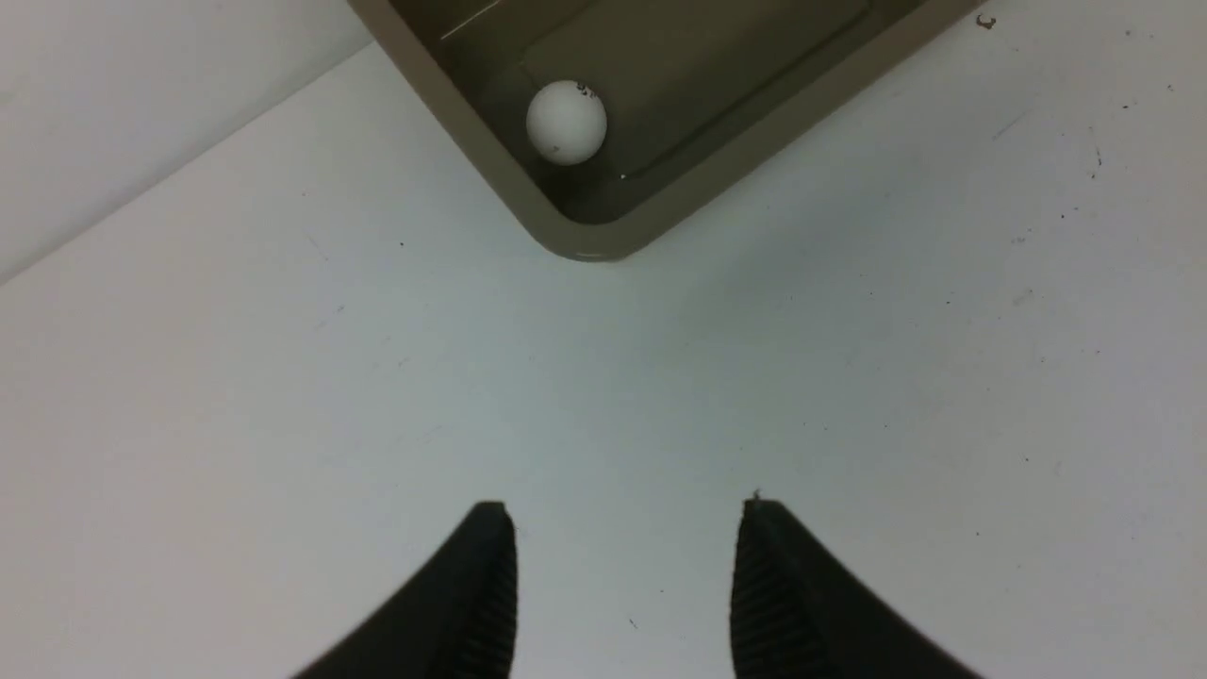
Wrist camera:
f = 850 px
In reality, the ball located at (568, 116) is 3.9 centimetres wide.
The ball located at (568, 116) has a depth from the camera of 40.7 centimetres.
